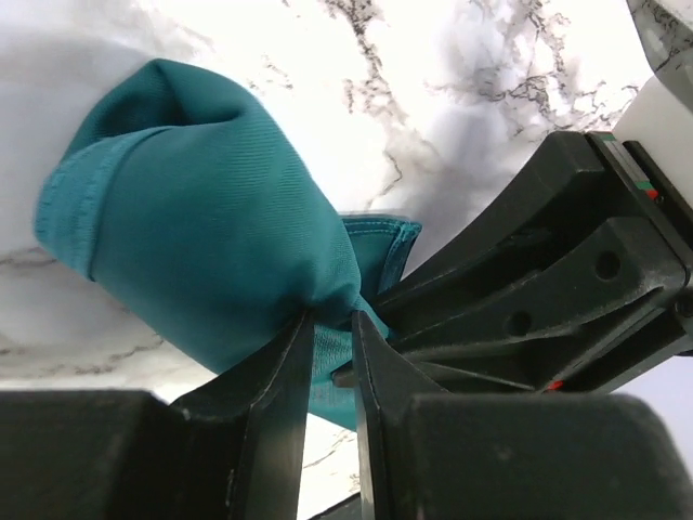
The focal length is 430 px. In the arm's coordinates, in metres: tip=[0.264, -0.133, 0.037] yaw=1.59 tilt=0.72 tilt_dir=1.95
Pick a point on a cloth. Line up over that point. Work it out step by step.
Cloth: at (179, 200)
Spot straight below the gripper: (331, 318)
Offset right in the image ≈ -0.038 m
Offset up in the image ≈ 0.058 m
Image right, in the arm's axes = (cos(yaw), sin(yaw)) = (cos(1.59), sin(1.59)) = (-0.019, 1.000)
Image up, in the arm's axes = (-sin(yaw), cos(yaw)) = (-1.000, -0.019)
Move = offset right × image right + offset up × image up = -0.038 × (-0.019, 1.000) + 0.058 × (-1.000, -0.019) = (-0.057, -0.039) m
Target = tip + move = (0.264, -0.133) + (-0.057, -0.039) = (0.207, -0.172) m
Distance to move = √((-0.057)² + (-0.039)²) = 0.069 m
Lined up before moving (within 0.02 m)? 0.069 ≥ 0.02, so no
